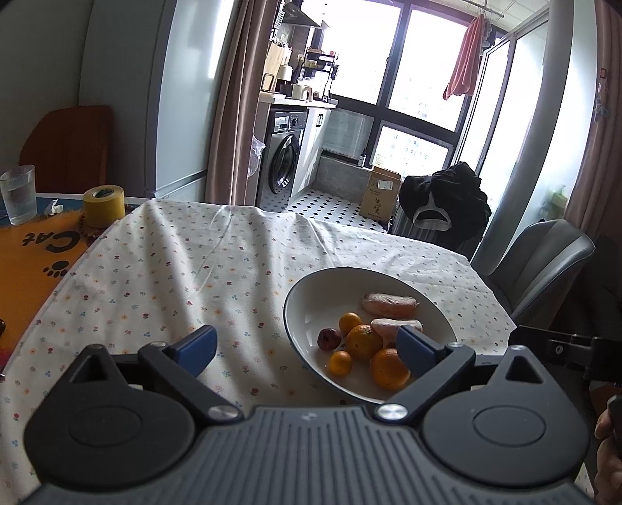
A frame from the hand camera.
Pixel (137, 211) sits 442 mm from the camera.
The estimated depth of pixel (318, 164) from the camera is 2809 mm.
From the lens, pixel (313, 223) is about 550 mm away.
Comparing pixel (454, 364) and pixel (200, 269), the more distant object is pixel (200, 269).
Ranking pixel (420, 227) and pixel (418, 153) by depth, the farther comes out as pixel (418, 153).
Pixel (420, 227) and pixel (137, 211) are 1144 mm apart.
The straight-line distance between pixel (200, 269) and pixel (313, 223) is 253 mm.
